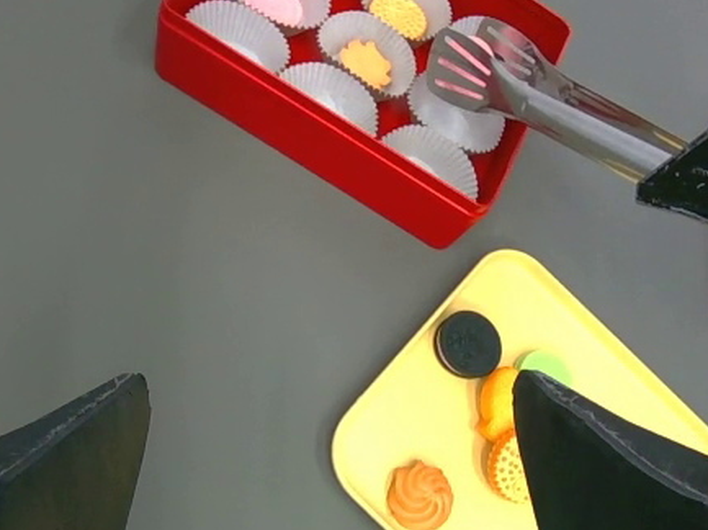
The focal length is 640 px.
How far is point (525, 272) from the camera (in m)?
0.47
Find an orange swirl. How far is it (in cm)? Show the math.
Position in the image: (417, 494)
Opposite edges: (388, 495), (452, 495)
Size in pixels = 452 - 388 = 64 px
Physical size: about 4.0 cm
Distance from the camera = focal length * physical size / size in pixels = 640 * 4.0 / 64 = 40.0 cm
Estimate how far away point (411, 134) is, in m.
0.45
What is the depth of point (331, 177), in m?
0.44
